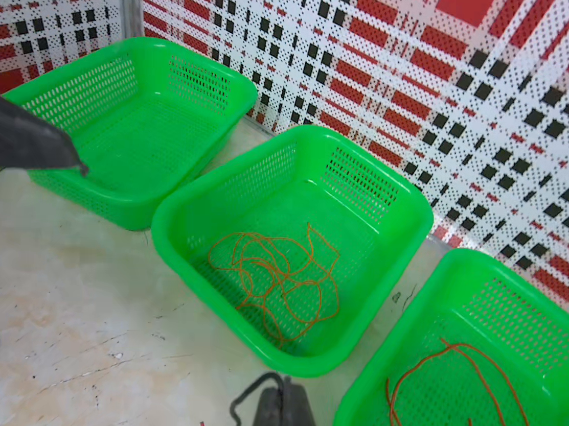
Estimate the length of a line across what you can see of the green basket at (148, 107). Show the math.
Real size: about 27.8 cm
Opposite edges: (38, 77), (206, 163)
Apparent size = sqrt((206 - 38)^2 + (163 - 77)^2) = 189 px
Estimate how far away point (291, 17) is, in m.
0.625
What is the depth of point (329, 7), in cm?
58.0
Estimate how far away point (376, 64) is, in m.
0.589
